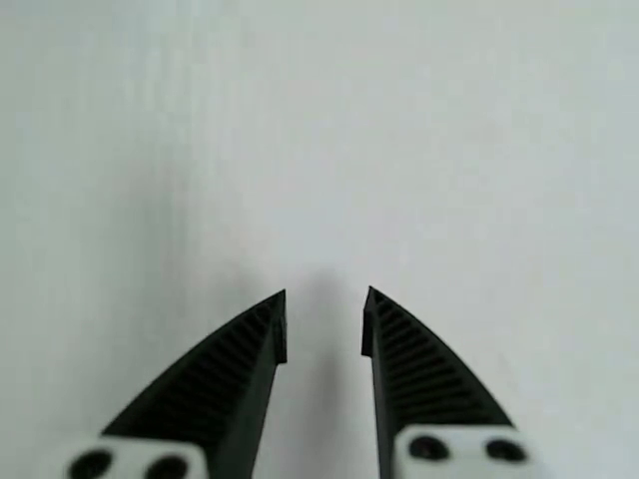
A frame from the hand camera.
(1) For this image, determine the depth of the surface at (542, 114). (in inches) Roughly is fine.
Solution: The surface at (542, 114) sits about 6 inches away.
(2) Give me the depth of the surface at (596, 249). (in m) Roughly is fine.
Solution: Roughly 0.15 meters.
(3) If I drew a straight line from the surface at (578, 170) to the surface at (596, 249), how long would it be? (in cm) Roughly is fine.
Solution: Close to 3 centimeters.
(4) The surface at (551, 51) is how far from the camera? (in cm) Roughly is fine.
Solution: Maybe 17 centimeters.
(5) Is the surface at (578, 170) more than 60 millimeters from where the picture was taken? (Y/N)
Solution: Y
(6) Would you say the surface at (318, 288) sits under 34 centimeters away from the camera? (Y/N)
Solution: Y
